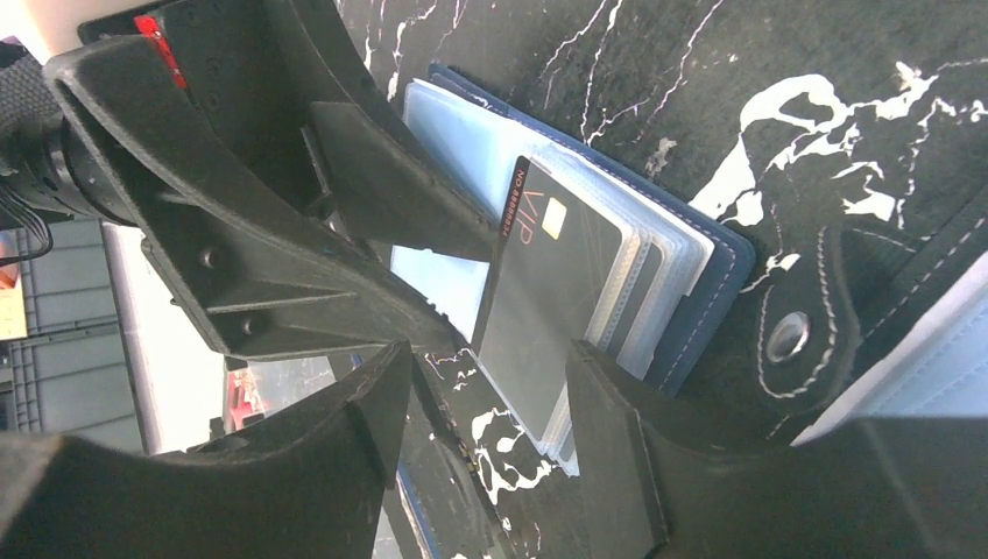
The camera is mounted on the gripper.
The blue cover seen at (715, 268) closer than 4 cm to the fingertips?
no
